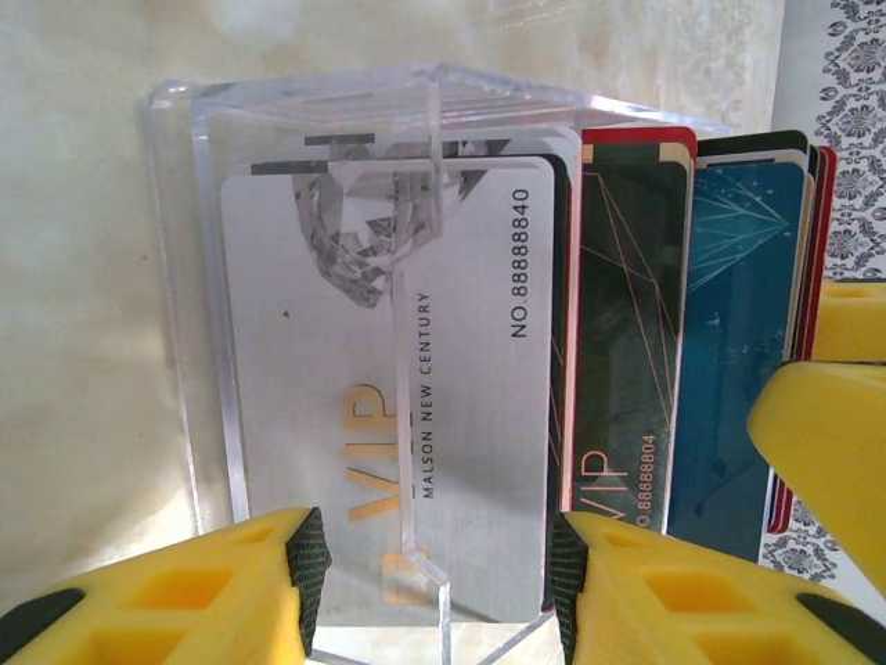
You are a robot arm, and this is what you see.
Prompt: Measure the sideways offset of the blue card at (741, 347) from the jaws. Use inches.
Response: 2.4in to the right

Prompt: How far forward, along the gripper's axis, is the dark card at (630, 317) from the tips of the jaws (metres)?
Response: 0.028m

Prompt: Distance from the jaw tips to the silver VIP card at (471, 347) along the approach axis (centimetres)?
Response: 1.4cm

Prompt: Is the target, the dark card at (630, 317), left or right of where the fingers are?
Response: right

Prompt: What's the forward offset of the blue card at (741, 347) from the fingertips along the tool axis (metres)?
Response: 0.030m

